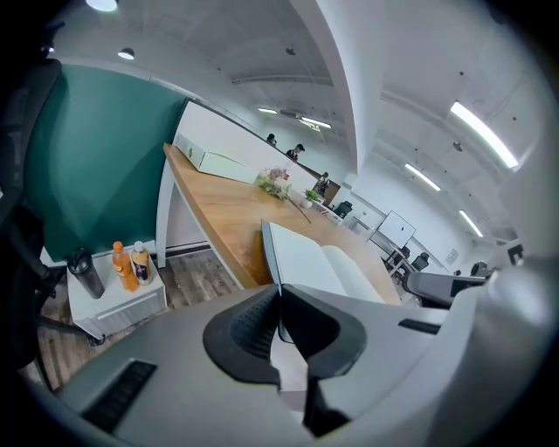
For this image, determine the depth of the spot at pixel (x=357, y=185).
about 427.5 centimetres
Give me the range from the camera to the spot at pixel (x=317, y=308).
about 6.7 centimetres
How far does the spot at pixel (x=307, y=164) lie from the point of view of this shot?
about 522.3 centimetres
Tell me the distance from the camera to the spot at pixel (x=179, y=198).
about 63.0 centimetres
